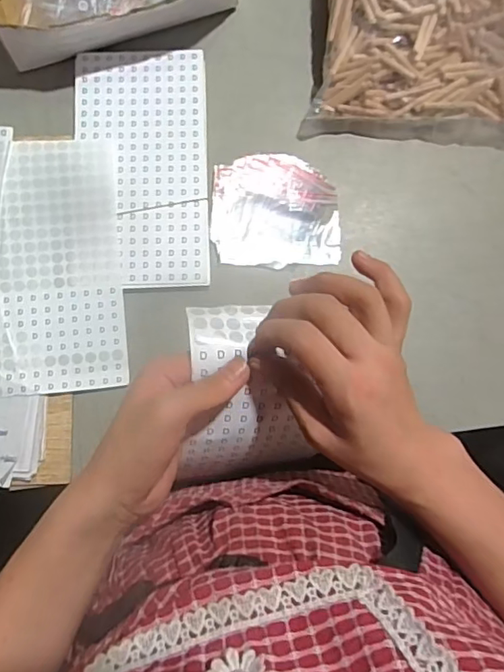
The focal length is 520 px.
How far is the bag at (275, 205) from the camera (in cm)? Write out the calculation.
Edges: (210, 212), (339, 212)
True size ≈ 12.1 cm
Size in pixels = 339 − 210 = 129 px
Distance from the camera = focal length × true size ÷ size in pixels = 520 × 12.1 ÷ 129 = 48.8 cm
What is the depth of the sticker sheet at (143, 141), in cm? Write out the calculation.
Edges: (140, 53), (140, 211)
True size ≈ 15.3 cm
Size in pixels = 211 − 53 = 158 px
Distance from the camera = focal length × true size ÷ size in pixels = 520 × 15.3 ÷ 158 = 50.4 cm
